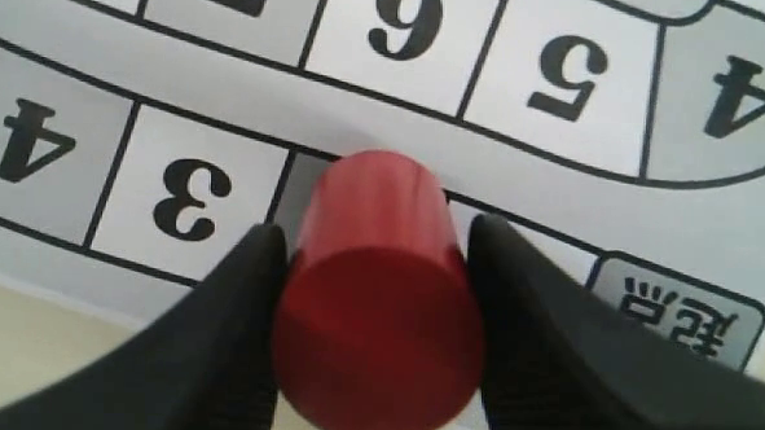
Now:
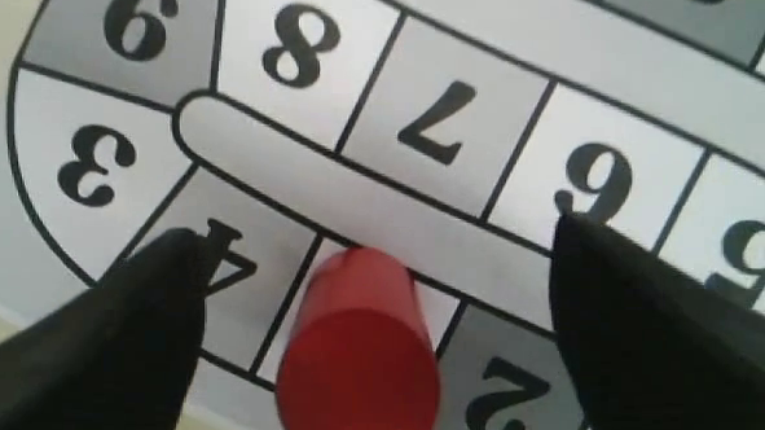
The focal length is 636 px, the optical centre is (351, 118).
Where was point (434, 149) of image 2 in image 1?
[240, 2]
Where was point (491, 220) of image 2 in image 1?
[308, 68]
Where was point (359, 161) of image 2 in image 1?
[164, 22]
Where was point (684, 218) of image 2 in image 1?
[496, 42]
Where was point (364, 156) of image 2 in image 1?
[168, 17]
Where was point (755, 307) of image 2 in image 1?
[578, 122]
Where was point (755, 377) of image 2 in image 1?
on the gripper
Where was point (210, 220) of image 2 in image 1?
[19, 100]
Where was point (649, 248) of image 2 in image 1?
[468, 80]
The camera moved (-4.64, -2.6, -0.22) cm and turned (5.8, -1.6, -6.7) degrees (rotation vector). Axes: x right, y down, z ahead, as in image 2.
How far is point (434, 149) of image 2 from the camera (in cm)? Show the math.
Same point in image 1: (240, 2)
Lens distortion: small
With the camera's turn undone = (240, 2) rotated by (-5.8, 1.6, 6.7) degrees = (270, 57)
Shift in x = 270 - 434 = -164 px
Pixels from centre = 270 - 351 = -81 px
Depth = (focal length · move right - pixels from centre · move ahead) / shift = (636 · (-4.64) - (-81) · (-0.22)) / (-164) = (-2951.04 - 17.82) / (-164) = -2968.86 / (-164) = 18.1 cm
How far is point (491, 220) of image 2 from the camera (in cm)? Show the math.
Same point in image 1: (308, 68)
Lens distortion: small
With the camera's turn undone = (308, 68) rotated by (-5.8, 1.6, 6.7) degrees = (328, 129)
Shift in x = 328 - 491 = -163 px
Pixels from centre = 328 - 351 = -23 px
Depth = (focal length · move right - pixels from centre · move ahead) / shift = (636 · (-4.64) - (-23) · (-0.22)) / (-163) = (-2951.04 - 5.06) / (-163) = -2956.1 / (-163) = 18.1 cm
